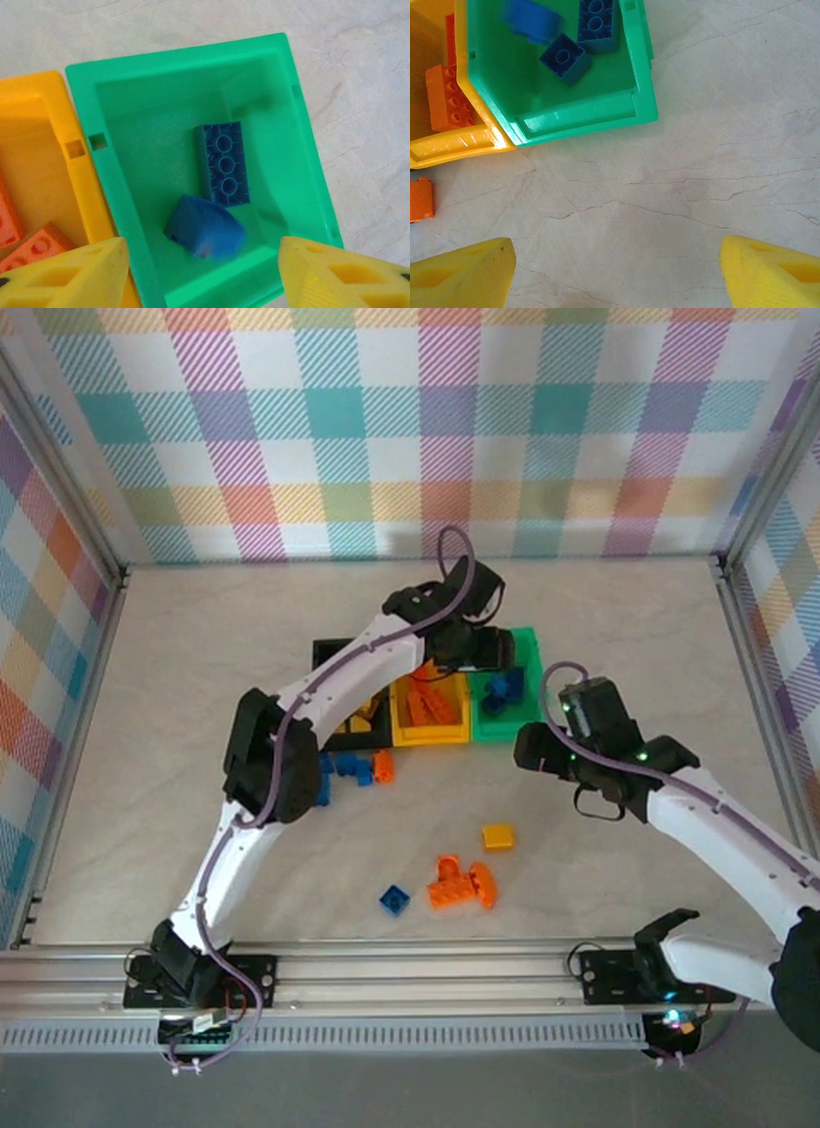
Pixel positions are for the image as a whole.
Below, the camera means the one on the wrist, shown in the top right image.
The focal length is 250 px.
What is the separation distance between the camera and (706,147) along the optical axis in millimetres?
198

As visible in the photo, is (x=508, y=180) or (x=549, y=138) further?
(x=508, y=180)

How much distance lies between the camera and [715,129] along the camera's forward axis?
0.198m

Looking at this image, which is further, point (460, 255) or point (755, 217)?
point (755, 217)

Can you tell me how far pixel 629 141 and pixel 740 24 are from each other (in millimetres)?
130

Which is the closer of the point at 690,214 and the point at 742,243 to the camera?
the point at 742,243

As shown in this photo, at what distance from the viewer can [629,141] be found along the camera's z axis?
21.6 centimetres

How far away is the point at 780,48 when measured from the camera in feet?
0.628

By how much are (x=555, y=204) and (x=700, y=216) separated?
0.125m

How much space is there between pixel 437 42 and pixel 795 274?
36.7 cm

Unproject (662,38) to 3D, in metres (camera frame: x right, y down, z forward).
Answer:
(0.044, -0.102, 0.219)

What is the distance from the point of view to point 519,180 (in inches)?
9.58

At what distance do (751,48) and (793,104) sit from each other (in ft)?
0.178

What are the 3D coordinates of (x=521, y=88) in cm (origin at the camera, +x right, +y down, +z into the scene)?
(-7.7, -5.6, 21.4)

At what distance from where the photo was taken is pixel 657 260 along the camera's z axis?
0.650ft

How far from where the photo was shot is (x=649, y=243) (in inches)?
7.93

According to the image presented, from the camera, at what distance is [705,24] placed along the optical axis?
0.690 ft
